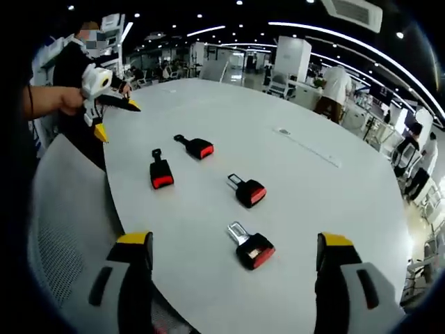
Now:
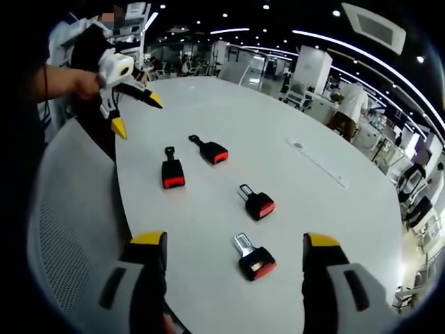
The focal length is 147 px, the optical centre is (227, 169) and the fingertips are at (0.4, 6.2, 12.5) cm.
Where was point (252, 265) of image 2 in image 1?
[249, 252]
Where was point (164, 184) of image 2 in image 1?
[154, 185]
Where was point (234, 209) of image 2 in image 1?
[225, 200]
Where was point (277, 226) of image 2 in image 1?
[270, 211]
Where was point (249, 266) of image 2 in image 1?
[247, 253]
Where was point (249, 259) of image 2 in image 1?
[246, 246]
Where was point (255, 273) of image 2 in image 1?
[254, 260]
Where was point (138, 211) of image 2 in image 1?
[131, 214]
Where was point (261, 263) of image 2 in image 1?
[259, 249]
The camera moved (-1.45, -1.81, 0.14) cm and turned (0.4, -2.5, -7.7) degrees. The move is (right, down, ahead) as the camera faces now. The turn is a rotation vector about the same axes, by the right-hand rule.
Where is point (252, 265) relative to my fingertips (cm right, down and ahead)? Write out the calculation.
Match in image 1: (249, 252)
Lens distortion: too large to triangulate
Depth ≈ 18.6 cm
Right of the camera ≈ 3.6 cm
Down from the camera ≈ 14.3 cm
From the fingertips = (right, down, depth) − fingertips = (3.6, 14.3, 18.6) − (0.4, 6.2, 12.5) = (3.2, 8.1, 6.1) cm
If I closed now, would that point be between the fingertips? no
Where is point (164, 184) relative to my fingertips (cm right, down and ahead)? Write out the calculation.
Match in image 1: (154, 185)
Lens distortion: small
Corrected for the turn = (154, 185) rotated by (-0.4, 2.5, 7.7) degrees = (160, 176)
Shift in y = 176 − 184 = -8 px, too small to triangulate
Depth ≈ 29.3 cm
Right of the camera ≈ -13.6 cm
Down from the camera ≈ 3.2 cm
From the fingertips = (right, down, depth) − fingertips = (-13.6, 3.2, 29.3) − (0.4, 6.2, 12.5) = (-14.0, -3.0, 16.8) cm
If I closed now, would that point be between the fingertips? no
